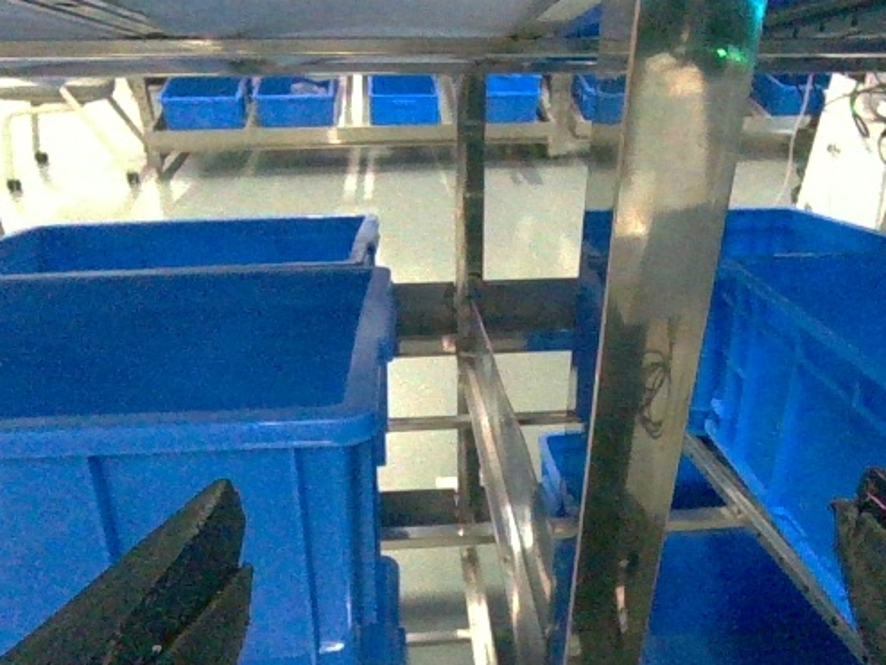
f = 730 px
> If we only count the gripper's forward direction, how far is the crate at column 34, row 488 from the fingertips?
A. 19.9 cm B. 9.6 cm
A
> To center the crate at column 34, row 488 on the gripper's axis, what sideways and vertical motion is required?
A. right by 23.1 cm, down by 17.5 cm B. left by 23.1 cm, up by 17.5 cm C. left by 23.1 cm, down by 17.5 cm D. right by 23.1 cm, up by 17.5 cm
C
